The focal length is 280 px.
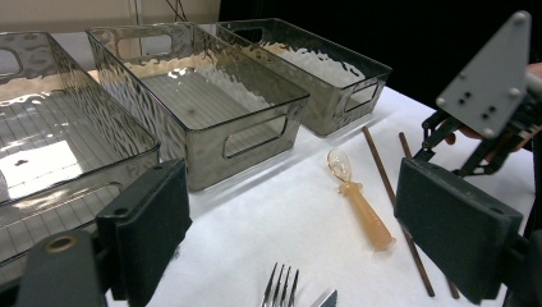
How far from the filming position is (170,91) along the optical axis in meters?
0.411

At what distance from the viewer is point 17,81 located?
1.074 ft

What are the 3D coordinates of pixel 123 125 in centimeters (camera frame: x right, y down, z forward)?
(-13.1, -2.5, 24.5)

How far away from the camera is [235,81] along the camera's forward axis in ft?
1.330

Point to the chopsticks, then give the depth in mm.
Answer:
[384,173], 344 mm

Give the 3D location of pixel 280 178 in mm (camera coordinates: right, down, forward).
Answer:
(11, 27, 310)

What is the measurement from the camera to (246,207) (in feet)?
0.886

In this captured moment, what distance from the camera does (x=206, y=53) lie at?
17.28 inches

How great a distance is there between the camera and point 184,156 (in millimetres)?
248

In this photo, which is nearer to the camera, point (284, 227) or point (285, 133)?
point (284, 227)

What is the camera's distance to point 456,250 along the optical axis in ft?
0.235

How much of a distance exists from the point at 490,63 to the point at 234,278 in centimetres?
26.3

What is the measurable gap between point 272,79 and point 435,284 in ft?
0.891

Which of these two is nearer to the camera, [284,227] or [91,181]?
[91,181]

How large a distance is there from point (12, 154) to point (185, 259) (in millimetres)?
208

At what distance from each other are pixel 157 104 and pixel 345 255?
21.8 cm

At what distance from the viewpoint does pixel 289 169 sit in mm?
324

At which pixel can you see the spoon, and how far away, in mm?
[361,205], 288 mm

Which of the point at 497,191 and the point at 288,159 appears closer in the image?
the point at 288,159
